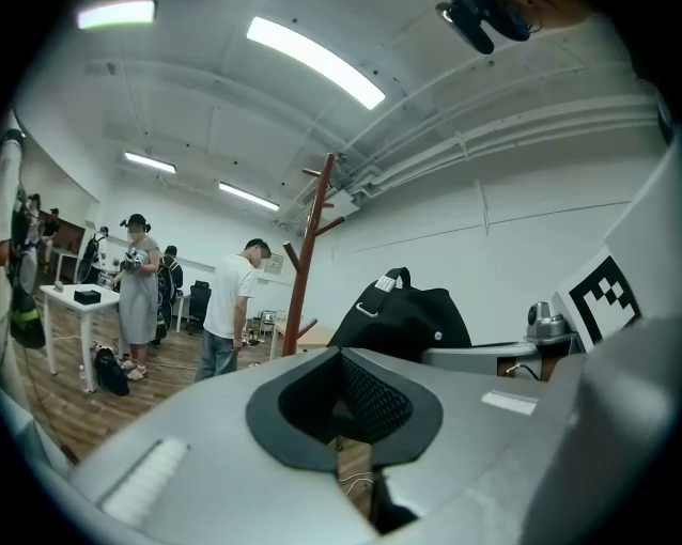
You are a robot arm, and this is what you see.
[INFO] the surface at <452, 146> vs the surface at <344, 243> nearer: the surface at <452, 146>
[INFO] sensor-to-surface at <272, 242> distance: 4.38 meters
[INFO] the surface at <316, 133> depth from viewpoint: 1.91 meters
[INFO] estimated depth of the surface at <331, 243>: 3.58 meters
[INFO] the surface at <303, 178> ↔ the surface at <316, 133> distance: 1.13 meters
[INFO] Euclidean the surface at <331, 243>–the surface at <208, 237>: 3.12 meters
